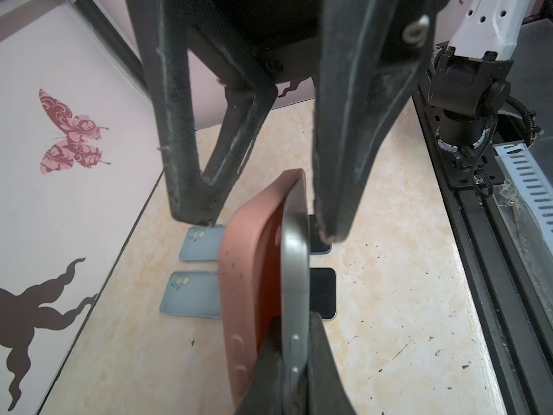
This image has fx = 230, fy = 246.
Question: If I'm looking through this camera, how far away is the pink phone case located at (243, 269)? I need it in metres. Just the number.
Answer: 0.066

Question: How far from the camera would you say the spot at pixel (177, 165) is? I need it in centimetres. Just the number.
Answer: 7.2

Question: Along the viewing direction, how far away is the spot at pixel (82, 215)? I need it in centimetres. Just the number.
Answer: 58.6

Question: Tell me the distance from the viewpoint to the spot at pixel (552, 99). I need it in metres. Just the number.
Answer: 0.353

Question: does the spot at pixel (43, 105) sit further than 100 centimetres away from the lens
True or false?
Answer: false

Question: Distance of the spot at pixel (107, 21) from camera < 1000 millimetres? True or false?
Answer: true

